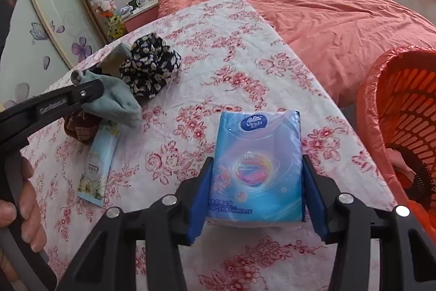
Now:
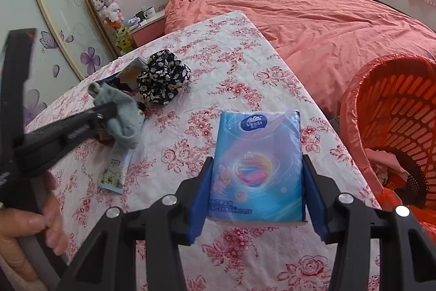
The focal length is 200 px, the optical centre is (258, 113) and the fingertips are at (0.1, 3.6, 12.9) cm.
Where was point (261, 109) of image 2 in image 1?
[265, 105]
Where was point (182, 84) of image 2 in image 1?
[170, 74]
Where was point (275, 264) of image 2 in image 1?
out of view
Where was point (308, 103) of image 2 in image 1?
[322, 97]
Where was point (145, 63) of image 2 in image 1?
[129, 50]
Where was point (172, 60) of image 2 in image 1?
[159, 45]
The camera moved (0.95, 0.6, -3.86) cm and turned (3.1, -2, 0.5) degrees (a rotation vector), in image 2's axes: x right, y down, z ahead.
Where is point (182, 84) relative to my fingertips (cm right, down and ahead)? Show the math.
Match in image 1: (170, 74)
Lens distortion: small
Corrected for the turn = (170, 74) rotated by (-3.1, 2, -0.5) degrees = (179, 86)
Parallax in x = 179 - 182 = -3 px, too small to triangulate
Estimated depth ≈ 23.6 cm
Right of the camera ≈ -9.6 cm
Down from the camera ≈ -3.7 cm
Offset = (right, down, depth) - fingertips = (-9.6, -3.7, 23.6) - (0.1, 3.6, 12.9) = (-9.7, -7.3, 10.7) cm
Between the fingers? no
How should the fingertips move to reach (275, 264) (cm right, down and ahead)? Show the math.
Match in image 1: out of view, so can't triangulate
Estimated depth ≈ 11.1 cm
Right of the camera ≈ 1.2 cm
Down from the camera ≈ 10.6 cm
Offset = (right, down, depth) - fingertips = (1.2, 10.6, 11.1) - (0.1, 3.6, 12.9) = (1.1, 7.0, -1.8) cm
Between the fingers? no
